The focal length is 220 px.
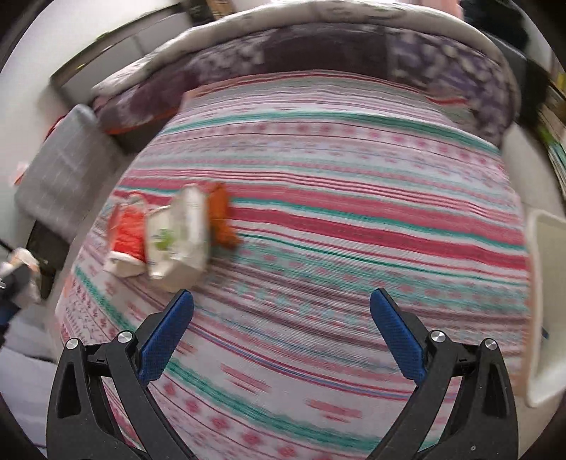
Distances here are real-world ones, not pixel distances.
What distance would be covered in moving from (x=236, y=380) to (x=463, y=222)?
23.3 cm

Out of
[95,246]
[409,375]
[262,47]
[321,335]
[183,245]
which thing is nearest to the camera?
[409,375]

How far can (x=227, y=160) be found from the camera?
25.7 centimetres

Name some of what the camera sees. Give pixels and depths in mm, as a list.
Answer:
- striped bedspread [336, 219]: 183 mm

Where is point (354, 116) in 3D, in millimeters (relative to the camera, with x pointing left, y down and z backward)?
(-87, -141, -232)

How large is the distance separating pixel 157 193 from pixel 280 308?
23.6 centimetres

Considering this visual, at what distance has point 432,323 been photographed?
4.78 inches

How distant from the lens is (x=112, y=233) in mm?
191

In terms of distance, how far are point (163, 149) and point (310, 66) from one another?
12.61 inches

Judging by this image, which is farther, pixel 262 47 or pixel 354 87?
pixel 262 47

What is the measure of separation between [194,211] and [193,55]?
2.125 feet

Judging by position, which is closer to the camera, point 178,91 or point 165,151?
point 165,151

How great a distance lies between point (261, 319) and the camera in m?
0.158

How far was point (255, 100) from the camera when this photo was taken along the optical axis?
0.311 m

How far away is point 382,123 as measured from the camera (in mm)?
217

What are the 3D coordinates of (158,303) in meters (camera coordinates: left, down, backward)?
(0.126, 0.073, -0.187)

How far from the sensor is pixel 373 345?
0.128 metres

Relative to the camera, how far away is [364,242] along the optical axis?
16.7cm
